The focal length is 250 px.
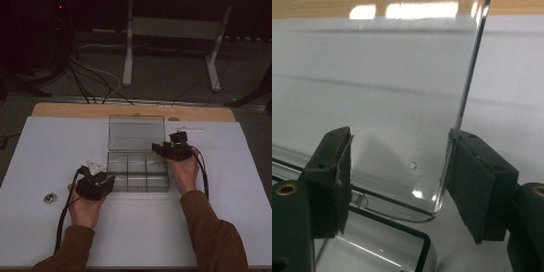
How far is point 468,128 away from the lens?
0.157 metres

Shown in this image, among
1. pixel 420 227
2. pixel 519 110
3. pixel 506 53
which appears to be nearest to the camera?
pixel 420 227

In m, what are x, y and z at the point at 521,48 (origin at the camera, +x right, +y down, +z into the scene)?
(0.078, -0.061, 0.183)

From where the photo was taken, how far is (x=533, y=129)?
14.9cm

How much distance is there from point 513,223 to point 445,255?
0.064m

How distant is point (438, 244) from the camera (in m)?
0.127

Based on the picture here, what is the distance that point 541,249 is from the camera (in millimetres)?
55

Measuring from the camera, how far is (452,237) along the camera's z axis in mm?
127

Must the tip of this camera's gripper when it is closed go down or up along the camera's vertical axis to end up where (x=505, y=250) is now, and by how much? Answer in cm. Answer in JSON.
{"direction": "down", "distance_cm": 4.7}

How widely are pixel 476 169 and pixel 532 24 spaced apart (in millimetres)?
160

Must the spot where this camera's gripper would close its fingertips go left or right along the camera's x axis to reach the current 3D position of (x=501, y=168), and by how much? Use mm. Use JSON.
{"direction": "right", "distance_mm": 34}

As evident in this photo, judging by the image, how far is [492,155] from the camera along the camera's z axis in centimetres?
8.2

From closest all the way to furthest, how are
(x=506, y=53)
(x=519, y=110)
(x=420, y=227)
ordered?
(x=420, y=227), (x=519, y=110), (x=506, y=53)

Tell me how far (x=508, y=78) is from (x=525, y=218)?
12.7 centimetres

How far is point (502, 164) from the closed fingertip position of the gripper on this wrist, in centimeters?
4.9

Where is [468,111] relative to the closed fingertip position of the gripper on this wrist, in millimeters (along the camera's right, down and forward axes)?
(44, -22, 51)

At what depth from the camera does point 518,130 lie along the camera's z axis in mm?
151

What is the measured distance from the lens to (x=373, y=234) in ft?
0.434

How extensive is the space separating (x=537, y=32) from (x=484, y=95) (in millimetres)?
66

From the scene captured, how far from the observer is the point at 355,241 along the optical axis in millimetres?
132

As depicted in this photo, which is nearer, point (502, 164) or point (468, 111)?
point (502, 164)

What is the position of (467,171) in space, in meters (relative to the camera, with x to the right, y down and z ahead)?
(0.020, 0.012, 0.088)

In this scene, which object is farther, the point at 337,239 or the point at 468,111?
the point at 468,111

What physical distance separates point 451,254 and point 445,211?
0.079 feet

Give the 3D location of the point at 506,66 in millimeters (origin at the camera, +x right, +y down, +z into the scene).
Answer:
(66, -47, 177)

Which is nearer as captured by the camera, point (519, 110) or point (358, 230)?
point (358, 230)
